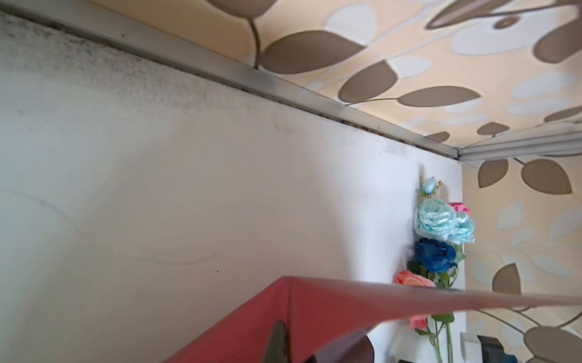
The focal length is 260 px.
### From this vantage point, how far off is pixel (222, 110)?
Maybe 23.8cm.

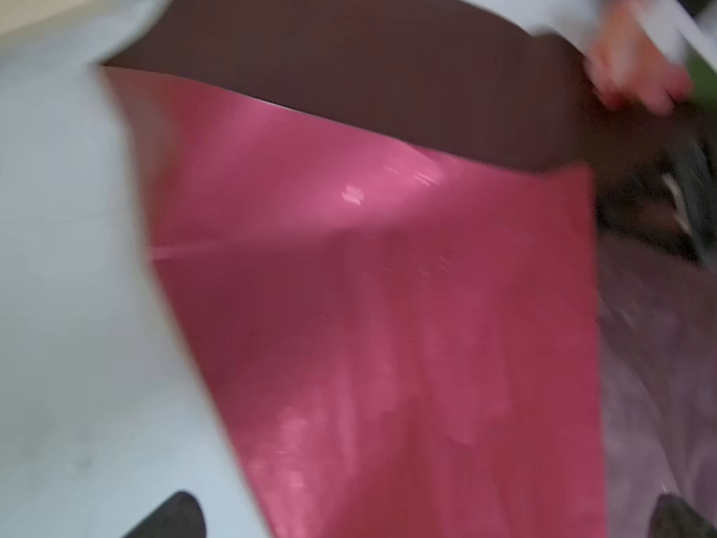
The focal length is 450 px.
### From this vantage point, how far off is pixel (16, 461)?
Maybe 27.8cm.

